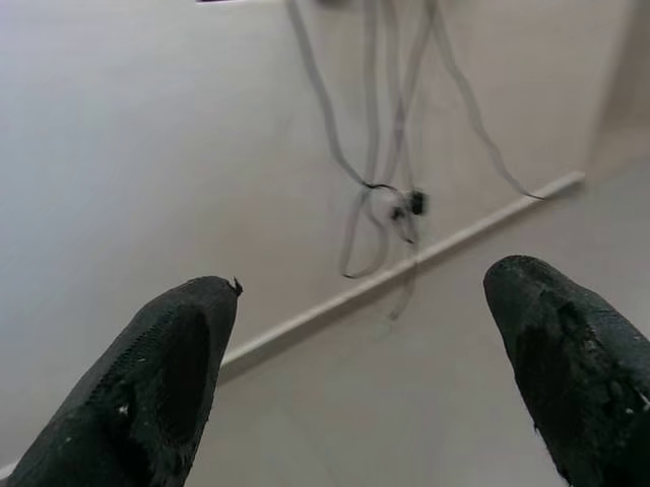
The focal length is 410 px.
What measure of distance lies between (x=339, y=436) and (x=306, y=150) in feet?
2.05

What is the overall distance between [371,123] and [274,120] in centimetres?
24.5

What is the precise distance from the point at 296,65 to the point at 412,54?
0.30 metres

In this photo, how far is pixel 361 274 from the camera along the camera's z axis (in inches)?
45.64

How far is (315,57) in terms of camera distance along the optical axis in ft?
2.61

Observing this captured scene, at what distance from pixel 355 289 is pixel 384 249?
0.14m

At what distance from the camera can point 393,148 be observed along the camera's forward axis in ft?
3.33

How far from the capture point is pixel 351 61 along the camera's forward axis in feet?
2.78

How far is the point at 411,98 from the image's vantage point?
980 millimetres

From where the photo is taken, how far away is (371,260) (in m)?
1.16

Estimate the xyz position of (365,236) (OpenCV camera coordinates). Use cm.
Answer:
(10.4, 0.1, 110.2)

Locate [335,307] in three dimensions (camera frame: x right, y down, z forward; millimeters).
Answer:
(27, 198, 1145)

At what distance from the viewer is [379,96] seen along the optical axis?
3.028ft

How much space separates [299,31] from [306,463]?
0.86 metres

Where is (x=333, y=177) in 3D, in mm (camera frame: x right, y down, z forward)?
(17, -137, 952)

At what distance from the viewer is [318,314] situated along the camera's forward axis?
1.11 meters

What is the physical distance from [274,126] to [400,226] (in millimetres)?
503

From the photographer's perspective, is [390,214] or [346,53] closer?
[346,53]

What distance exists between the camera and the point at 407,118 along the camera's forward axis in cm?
99.8
